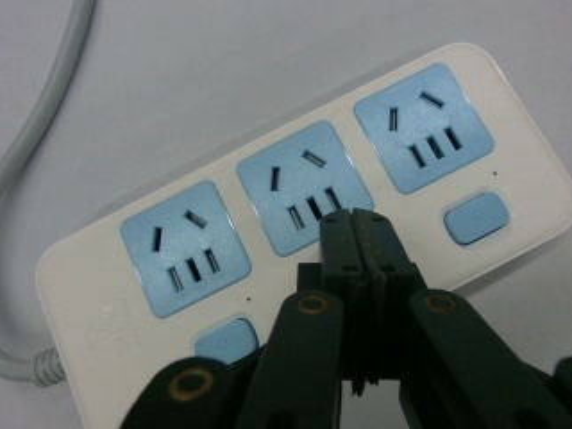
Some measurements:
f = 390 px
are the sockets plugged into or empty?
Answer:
no plugs in them
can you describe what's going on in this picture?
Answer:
a white power strip with light blue socket panels and blue buttons lies at an angle on a pale grey surface, with a grey cable coming off its left end. a black gripper reaches in from the bottom of the view, with its fingertips over the strip.
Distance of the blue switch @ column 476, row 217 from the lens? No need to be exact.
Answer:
111 millimeters.
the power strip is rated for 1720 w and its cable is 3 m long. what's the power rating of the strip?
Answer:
1720 w
